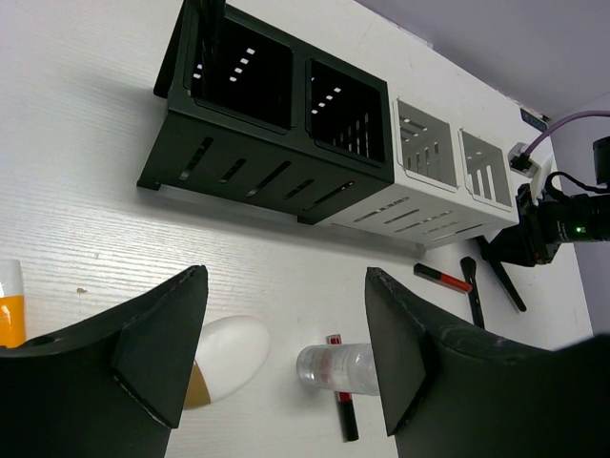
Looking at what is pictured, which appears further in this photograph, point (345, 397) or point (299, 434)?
point (345, 397)

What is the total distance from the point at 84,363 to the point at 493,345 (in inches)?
2.97

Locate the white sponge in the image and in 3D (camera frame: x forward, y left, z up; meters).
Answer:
(229, 355), at (0.315, 0.058, -0.104)

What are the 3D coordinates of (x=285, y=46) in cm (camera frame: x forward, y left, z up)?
(29.4, 1.0, 14.7)

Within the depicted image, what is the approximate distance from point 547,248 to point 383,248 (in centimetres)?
21.7

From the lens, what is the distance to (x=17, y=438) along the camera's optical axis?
0.182 ft

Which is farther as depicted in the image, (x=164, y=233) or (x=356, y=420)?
(x=356, y=420)

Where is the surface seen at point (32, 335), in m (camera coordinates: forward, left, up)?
(0.269, 0.193, -0.075)

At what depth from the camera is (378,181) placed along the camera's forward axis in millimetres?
314

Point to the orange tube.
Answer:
(10, 310)

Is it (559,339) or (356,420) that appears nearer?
(356,420)

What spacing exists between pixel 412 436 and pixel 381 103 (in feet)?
0.990

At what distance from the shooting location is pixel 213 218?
365 mm

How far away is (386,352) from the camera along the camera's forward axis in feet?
0.365

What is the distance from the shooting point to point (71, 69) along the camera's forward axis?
331 millimetres

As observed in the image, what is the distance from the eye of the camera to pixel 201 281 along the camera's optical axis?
142 millimetres

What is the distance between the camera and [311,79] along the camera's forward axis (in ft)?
0.972

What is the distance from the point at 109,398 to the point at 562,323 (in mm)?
777

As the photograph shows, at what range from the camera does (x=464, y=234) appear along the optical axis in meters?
0.444
